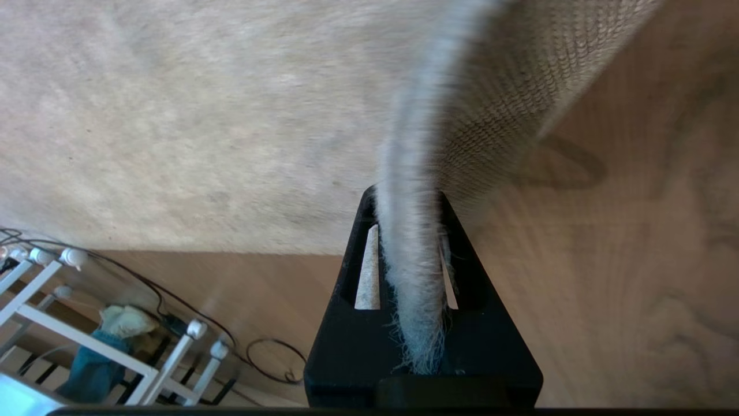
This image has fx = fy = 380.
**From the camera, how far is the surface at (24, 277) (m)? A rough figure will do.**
approx. 1.17 m

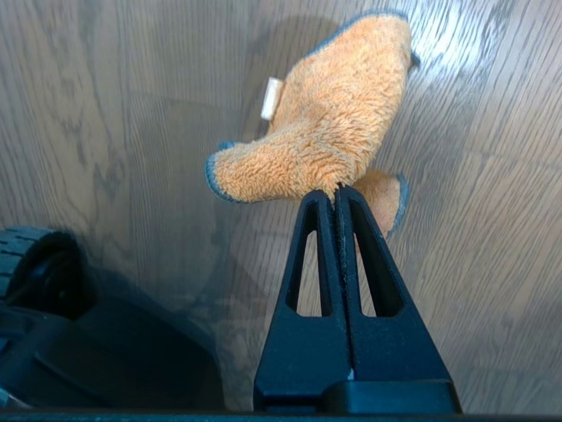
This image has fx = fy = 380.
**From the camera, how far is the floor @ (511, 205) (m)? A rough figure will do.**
approx. 0.48 m

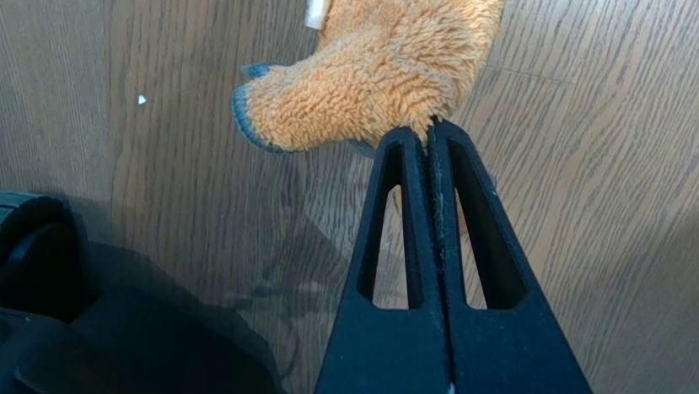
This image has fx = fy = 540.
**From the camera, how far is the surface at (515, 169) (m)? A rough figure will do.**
approx. 0.50 m

